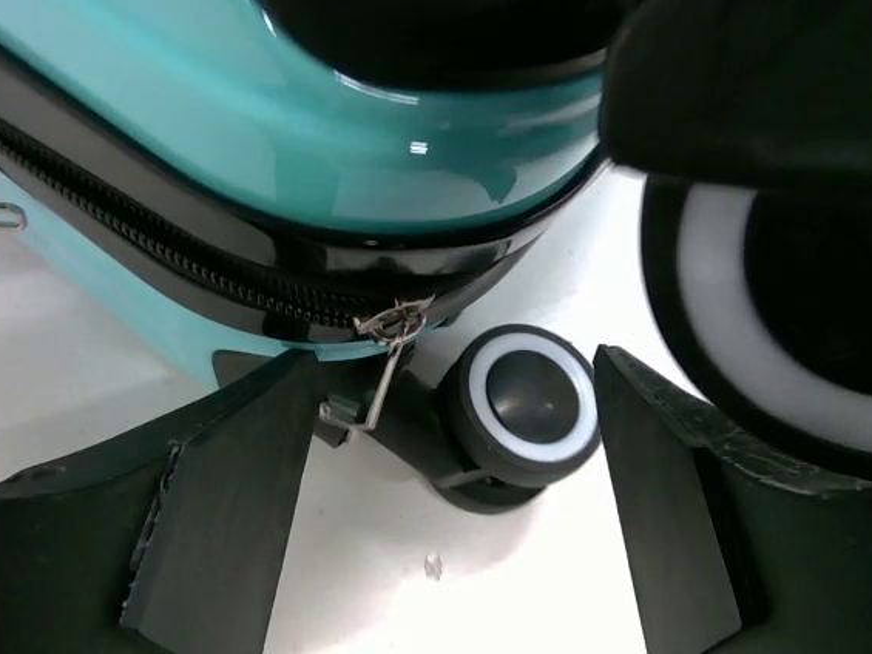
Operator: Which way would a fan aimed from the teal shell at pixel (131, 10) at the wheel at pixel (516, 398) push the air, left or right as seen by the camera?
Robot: Right.
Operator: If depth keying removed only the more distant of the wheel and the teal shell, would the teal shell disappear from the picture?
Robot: No.
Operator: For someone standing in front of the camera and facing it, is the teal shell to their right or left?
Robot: Right.
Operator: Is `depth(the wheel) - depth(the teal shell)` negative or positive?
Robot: Positive.
